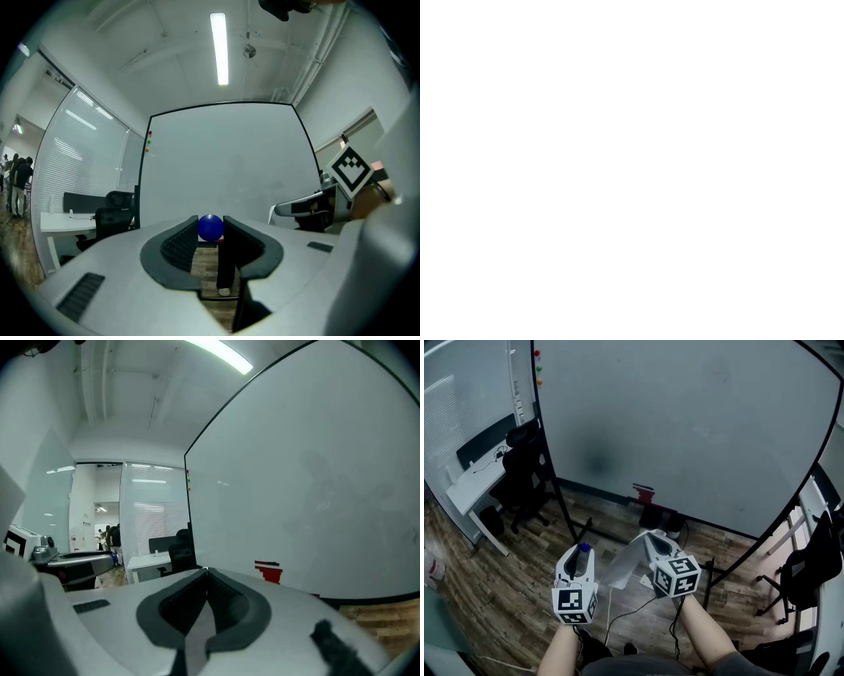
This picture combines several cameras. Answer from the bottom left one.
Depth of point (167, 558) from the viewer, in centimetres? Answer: 135.4
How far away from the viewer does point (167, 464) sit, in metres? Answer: 2.043
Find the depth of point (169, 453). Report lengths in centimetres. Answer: 215.3
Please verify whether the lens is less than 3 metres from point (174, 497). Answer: yes
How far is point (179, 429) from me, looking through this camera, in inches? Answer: 94.7
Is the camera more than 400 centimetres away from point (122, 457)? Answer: no
